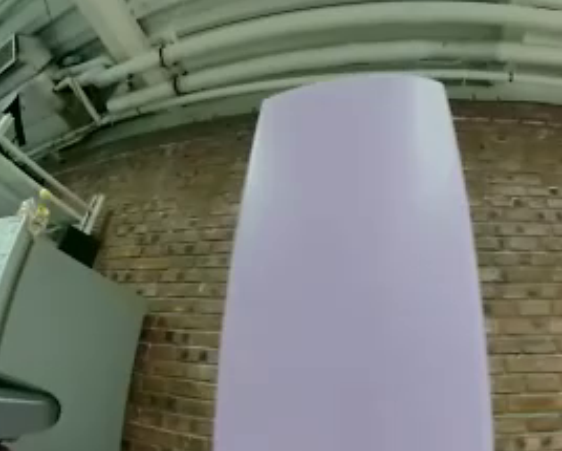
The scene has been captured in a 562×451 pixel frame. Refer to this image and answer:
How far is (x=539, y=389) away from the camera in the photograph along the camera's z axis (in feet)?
2.07

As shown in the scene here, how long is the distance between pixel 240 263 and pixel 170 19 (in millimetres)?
2154

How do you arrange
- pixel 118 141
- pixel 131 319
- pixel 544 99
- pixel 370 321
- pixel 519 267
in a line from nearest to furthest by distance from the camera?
1. pixel 370 321
2. pixel 519 267
3. pixel 131 319
4. pixel 544 99
5. pixel 118 141

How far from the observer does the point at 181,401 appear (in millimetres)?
997

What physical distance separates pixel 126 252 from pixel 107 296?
0.48 metres

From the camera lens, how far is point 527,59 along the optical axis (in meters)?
1.04

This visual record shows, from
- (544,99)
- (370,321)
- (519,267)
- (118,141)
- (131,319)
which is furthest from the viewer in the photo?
(118,141)

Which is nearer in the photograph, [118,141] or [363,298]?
[363,298]

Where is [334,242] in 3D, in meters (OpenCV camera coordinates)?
(0.013, 0.004, 0.080)

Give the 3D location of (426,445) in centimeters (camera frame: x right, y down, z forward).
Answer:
(2.9, 4.7, 5.3)

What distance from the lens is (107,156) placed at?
1.99m

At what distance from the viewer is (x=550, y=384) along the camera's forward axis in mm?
624

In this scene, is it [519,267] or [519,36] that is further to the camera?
[519,36]

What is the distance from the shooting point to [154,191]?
1.62 meters

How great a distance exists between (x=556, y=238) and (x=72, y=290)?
1.59 meters

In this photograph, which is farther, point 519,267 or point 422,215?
point 519,267

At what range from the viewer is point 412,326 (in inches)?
2.58

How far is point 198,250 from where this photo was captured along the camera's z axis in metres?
1.31

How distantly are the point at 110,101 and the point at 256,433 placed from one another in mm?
2069

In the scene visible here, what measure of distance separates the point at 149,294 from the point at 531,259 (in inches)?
57.07

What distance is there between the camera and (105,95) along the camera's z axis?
1.89m

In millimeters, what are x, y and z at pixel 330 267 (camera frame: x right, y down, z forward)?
(12, 10, 77)

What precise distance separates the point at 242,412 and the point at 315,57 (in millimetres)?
1500
